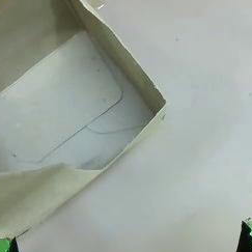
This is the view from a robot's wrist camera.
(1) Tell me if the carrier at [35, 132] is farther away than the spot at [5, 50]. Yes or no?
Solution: yes
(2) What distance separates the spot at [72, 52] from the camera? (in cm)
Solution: Maybe 25.0cm.
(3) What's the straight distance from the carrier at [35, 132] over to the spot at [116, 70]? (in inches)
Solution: 2.7in
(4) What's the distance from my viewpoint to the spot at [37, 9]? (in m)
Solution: The depth is 0.191m.
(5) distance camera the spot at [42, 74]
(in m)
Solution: Its depth is about 0.250m.
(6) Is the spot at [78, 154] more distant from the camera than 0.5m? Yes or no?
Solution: no
